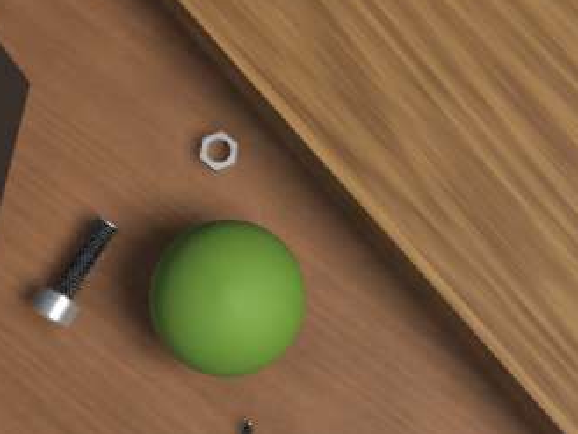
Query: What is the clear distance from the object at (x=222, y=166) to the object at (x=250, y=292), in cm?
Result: 1.9 centimeters
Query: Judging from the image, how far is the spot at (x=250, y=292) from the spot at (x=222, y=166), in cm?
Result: 5.2 centimeters
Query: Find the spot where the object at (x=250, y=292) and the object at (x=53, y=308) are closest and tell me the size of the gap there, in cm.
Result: 1.8 centimeters
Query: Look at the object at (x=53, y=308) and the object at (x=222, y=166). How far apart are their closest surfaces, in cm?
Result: 2.9 centimeters
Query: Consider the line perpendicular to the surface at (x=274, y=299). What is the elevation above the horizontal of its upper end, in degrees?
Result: 51 degrees
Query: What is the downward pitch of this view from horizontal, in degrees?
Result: 81 degrees
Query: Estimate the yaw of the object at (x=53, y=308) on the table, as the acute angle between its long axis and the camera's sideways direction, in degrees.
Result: 59 degrees
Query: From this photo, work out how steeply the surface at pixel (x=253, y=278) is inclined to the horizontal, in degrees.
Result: 23 degrees
